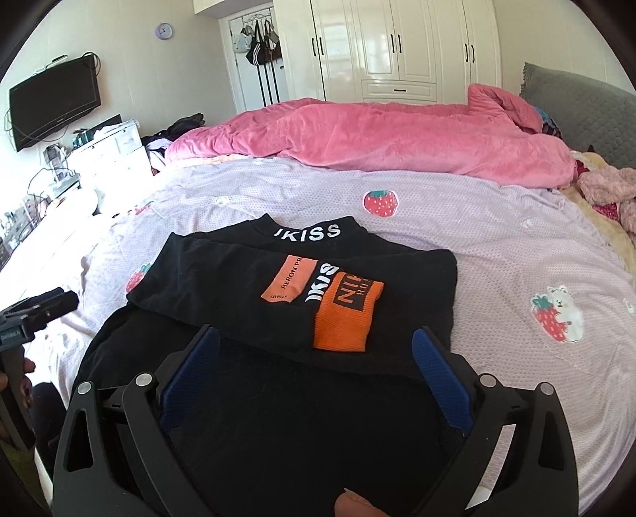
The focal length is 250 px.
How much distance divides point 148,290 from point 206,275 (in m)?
0.10

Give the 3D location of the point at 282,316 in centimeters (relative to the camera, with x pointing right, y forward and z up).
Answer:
(-3.3, 23.3, -5.4)

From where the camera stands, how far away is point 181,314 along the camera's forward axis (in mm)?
248

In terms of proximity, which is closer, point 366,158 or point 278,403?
point 278,403

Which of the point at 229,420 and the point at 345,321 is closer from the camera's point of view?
the point at 229,420

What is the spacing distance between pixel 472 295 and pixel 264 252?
263mm

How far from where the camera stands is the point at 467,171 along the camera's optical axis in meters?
0.41

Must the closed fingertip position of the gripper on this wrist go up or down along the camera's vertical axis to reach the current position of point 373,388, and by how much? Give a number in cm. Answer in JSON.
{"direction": "down", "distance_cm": 6.5}

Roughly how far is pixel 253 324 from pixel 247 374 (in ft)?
0.17

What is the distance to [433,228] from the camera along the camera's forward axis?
0.33m

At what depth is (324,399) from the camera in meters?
0.17

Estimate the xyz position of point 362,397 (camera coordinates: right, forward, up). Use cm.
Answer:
(3.7, 16.8, -10.7)

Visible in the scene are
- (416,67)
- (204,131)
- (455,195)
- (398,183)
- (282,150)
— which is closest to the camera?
(455,195)

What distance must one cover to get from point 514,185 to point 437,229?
296 mm

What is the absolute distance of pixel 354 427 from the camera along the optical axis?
150 mm

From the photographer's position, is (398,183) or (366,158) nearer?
(398,183)

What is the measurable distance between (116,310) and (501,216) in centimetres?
62.1

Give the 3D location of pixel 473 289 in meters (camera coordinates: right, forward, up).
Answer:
(0.182, 0.239, -0.032)

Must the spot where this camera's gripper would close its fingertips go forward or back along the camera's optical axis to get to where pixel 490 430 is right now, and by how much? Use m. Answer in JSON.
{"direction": "back", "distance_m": 0.089}

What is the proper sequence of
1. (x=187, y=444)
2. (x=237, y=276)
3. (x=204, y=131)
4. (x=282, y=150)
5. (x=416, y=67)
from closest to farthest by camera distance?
(x=187, y=444) < (x=237, y=276) < (x=282, y=150) < (x=204, y=131) < (x=416, y=67)

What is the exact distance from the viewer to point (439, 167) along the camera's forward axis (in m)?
0.43

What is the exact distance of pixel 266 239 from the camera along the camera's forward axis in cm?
34.7

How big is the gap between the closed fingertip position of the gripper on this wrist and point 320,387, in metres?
0.08

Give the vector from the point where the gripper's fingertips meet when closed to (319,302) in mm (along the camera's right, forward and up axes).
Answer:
(2, 114, -4)

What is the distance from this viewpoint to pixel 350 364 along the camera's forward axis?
19.2cm

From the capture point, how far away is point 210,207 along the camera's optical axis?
1.511ft

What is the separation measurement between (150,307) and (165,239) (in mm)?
194
